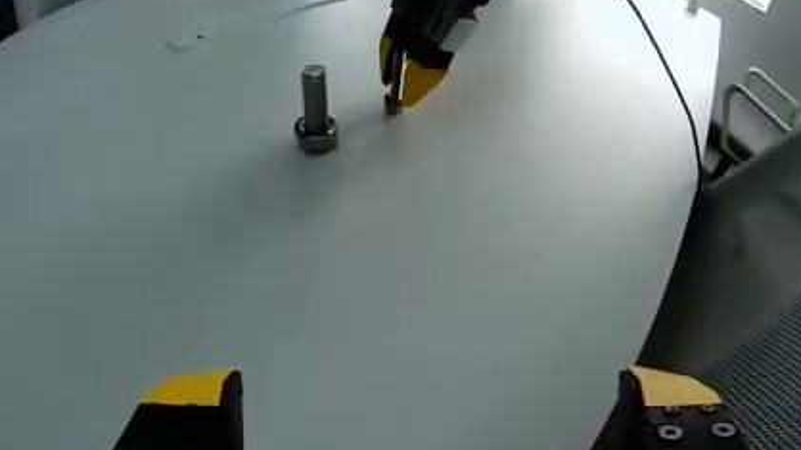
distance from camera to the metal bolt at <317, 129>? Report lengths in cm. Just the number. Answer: 30.0
